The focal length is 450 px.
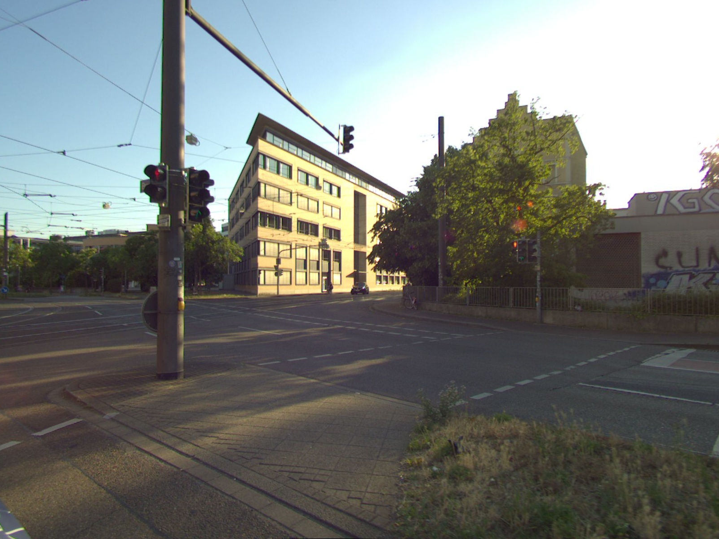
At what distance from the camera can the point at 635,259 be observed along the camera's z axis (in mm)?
25180

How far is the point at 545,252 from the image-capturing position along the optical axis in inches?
774

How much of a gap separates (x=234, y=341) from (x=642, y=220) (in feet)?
74.3

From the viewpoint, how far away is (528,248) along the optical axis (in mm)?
16951

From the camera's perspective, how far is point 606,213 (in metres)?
19.2

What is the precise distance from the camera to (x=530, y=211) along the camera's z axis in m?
19.4

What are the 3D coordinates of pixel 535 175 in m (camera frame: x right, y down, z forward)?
(7.18, -3.72, 18.76)

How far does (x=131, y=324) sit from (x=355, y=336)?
10517 millimetres

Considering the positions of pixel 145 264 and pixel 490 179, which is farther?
pixel 145 264

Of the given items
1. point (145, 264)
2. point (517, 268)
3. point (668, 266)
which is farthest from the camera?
point (145, 264)

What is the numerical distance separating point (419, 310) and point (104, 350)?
56.8ft

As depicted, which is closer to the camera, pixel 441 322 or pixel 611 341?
pixel 611 341

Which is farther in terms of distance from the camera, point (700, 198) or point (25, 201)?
point (700, 198)

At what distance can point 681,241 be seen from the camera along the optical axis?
2402 centimetres

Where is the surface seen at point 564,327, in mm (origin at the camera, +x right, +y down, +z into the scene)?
(7496, 2075, 16936)

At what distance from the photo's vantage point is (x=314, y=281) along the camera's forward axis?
66459 millimetres

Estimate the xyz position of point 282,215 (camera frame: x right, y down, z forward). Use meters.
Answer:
(-10.22, -7.01, 58.94)

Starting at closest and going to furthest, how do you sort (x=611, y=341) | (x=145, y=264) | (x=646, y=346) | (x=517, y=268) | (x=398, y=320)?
1. (x=646, y=346)
2. (x=611, y=341)
3. (x=517, y=268)
4. (x=398, y=320)
5. (x=145, y=264)

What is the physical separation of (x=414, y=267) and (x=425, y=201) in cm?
398

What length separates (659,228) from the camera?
80.0ft

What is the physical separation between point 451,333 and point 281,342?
19.9 feet

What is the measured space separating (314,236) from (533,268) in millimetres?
51305

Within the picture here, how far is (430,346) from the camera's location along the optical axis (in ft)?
38.5
